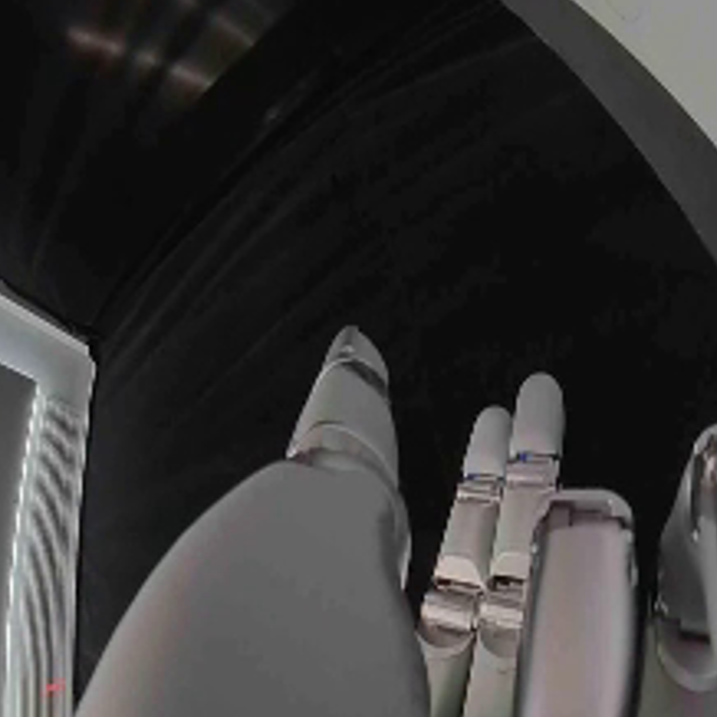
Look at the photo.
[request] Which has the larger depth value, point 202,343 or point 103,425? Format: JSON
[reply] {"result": "point 103,425"}
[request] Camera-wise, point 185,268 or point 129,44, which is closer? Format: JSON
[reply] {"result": "point 129,44"}
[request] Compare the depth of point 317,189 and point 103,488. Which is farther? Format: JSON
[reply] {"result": "point 103,488"}
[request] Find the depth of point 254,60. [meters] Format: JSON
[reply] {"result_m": 1.27}
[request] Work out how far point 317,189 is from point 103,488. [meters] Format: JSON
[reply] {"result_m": 1.05}
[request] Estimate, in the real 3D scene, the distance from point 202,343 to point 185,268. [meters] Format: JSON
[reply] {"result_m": 0.34}
